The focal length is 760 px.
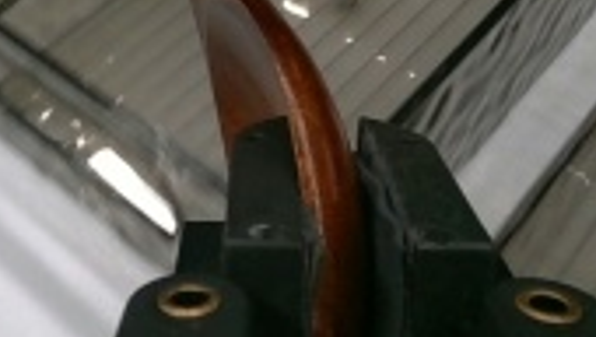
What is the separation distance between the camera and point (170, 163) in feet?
0.54

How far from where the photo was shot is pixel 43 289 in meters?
0.22

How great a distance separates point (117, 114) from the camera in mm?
167

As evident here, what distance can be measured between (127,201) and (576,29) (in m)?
0.18

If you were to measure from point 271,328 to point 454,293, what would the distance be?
0.02m

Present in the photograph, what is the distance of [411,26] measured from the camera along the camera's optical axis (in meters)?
0.29

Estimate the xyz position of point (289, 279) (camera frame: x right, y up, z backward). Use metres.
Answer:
(-0.001, -0.010, -0.072)

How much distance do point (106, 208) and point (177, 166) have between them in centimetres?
6.9

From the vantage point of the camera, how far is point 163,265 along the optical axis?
0.22m

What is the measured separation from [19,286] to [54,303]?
0.042 feet

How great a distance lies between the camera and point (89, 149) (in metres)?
0.21

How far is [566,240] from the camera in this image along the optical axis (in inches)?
9.33

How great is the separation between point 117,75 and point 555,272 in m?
0.16

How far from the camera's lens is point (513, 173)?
9.89 inches

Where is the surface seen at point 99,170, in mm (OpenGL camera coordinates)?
(-55, 0, -209)

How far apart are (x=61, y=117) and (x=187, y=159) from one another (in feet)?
0.23

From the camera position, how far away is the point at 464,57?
0.18m

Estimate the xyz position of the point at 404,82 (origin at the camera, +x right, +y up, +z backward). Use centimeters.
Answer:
(3.7, 3.1, -27.3)
